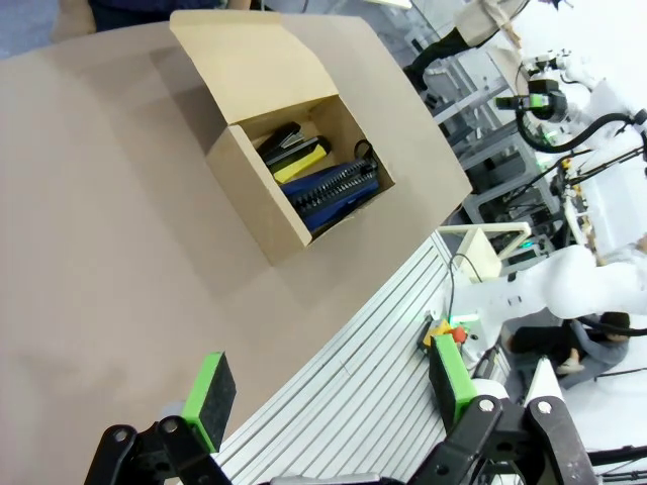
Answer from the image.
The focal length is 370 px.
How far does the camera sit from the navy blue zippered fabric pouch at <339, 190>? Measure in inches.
19.5 in

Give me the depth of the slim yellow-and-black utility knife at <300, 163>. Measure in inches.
23.0 in

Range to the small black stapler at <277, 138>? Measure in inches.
22.1 in

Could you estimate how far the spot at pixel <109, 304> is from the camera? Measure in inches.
14.2 in

